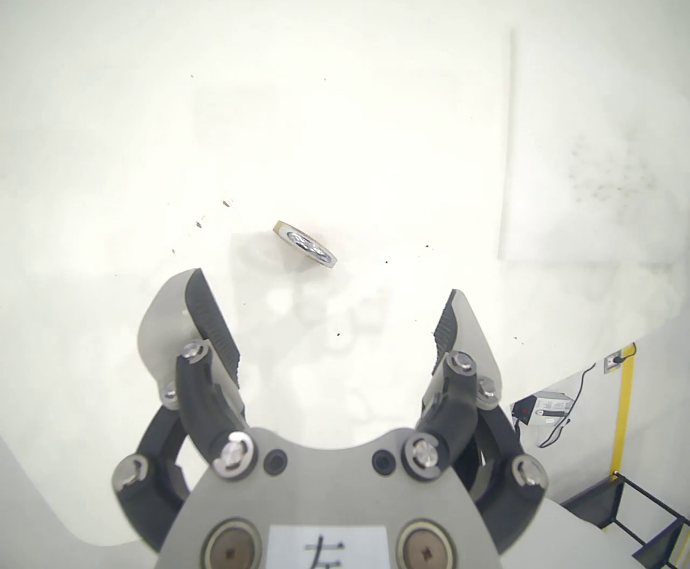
Q1. How far is the spot at pixel column 529, row 108 from the lock at column 304, row 245? Use millimeters.
A1. around 235 mm

Q2. For this image, is the spot at pixel column 589, row 471 less than 3000 mm away from the camera? Yes or no?
A2. yes

Q3. How much farther from the camera is the spot at pixel column 529, row 108 than the lock at column 304, row 245? Use millimeters.
A3. around 73 mm

Q4. So how far away from us is the spot at pixel column 598, row 124 in this picture? Use millimeters.
A4. around 222 mm

Q5. Of the two, the spot at pixel column 325, row 178 and the spot at pixel column 565, row 408, which is closest to the camera?
A5. the spot at pixel column 325, row 178

Q6. Tell me if the spot at pixel column 236, row 341 is nearer to the camera than 400 mm. Yes or no?
A6. yes

Q7. Range to the spot at pixel column 575, row 175? Use millimeters.
A7. around 226 mm

